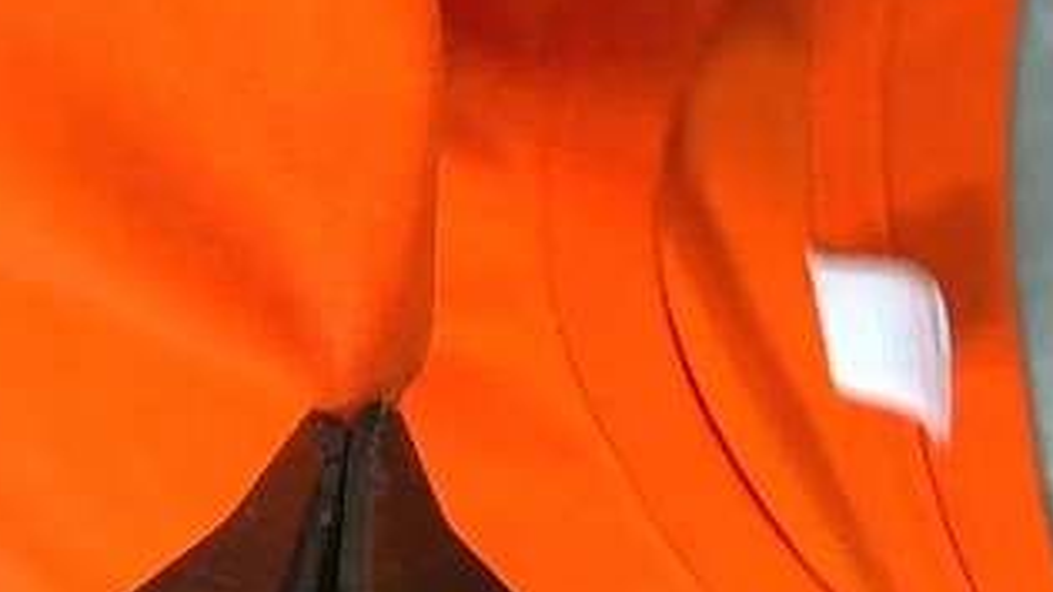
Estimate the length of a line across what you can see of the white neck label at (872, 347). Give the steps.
True size ≈ 2.0 cm
Edge pixels: (824, 347), (951, 347)
Size in pixels = 951 - 824 = 127 px
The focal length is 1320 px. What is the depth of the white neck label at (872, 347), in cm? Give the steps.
Depth = focal length * true size / size in pixels = 1320 * 2.0 / 127 = 20.8 cm
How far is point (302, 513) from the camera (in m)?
0.108
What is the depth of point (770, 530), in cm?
24.5
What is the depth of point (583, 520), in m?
0.264
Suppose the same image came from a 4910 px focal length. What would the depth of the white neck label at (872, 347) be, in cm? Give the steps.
Depth = focal length * true size / size in pixels = 4910 * 2.0 / 127 = 77.3 cm
